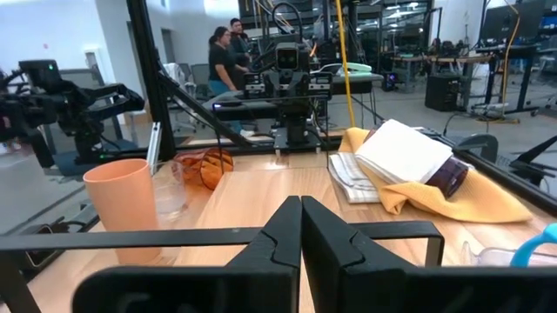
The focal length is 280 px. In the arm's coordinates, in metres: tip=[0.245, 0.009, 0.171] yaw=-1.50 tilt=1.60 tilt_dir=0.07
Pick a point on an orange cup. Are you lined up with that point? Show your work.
Orange cup: at (118, 183)
Going straight down, the gripper lands: below the picture
Offset right in the picture ≈ -0.205 m
Offset up in the picture ≈ 0.212 m
Picture right, in the arm's axes = (cos(yaw), sin(yaw)) = (cos(-1.50), sin(-1.50)) = (0.071, -0.997)
Picture up, in the arm's axes = (-sin(yaw), cos(yaw)) = (0.997, 0.071)
Move = offset right × picture right + offset up × picture up = -0.205 × (0.071, -0.997) + 0.212 × (0.997, 0.071) = (0.197, 0.219) m
New position = tip + move = (0.245, 0.009) + (0.197, 0.219) = (0.442, 0.228) m
Distance to move = √(0.197² + 0.219²) = 0.295 m
Lined up (within 0.02 m)? 0.295 ≥ 0.02, so no
